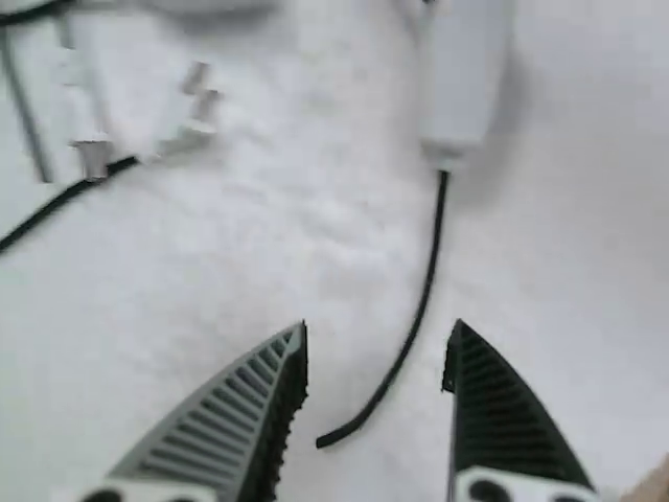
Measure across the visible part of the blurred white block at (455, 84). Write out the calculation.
True span ~ 2.3 cm
Edge pixels: (421, 84), (501, 84)
Apparent span = 501 - 421 = 80 px
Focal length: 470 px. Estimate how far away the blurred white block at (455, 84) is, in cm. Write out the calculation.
Distance = focal length * true span / apparent span = 470 * 2.3 / 80 = 13.5 cm
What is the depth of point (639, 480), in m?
0.16
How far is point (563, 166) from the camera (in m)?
0.14
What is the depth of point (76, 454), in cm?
24.3
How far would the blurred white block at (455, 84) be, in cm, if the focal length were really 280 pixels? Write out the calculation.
Distance = focal length * true span / apparent span = 280 * 2.3 / 80 = 8.1 cm
